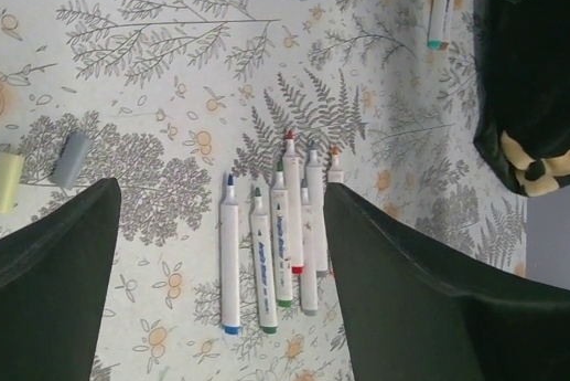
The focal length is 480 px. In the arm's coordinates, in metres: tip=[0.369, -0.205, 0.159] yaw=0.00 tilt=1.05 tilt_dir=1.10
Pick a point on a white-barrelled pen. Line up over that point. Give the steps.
White-barrelled pen: at (309, 277)
Where the gripper would land: (67, 167)
Error right in the picture: about 0.194 m
Error up in the picture: about -0.094 m
Picture right, in the arm's axes = (cos(yaw), sin(yaw)) = (cos(0.00), sin(0.00)) = (1.000, 0.000)
Picture up, in the arm's axes = (-sin(yaw), cos(yaw)) = (0.000, 1.000)
Move = error right * picture right + error up * picture up = 0.194 * (1.000, 0.000) + (-0.094) * (0.000, 1.000) = (0.194, -0.094) m
Goal = tip + move = (0.369, -0.205) + (0.194, -0.094) = (0.563, -0.299) m
Length of the move = sqrt(0.194^2 + (-0.094)^2) = 0.216 m
Lined up already (within 0.02 m)? 0.216 >= 0.02, so no
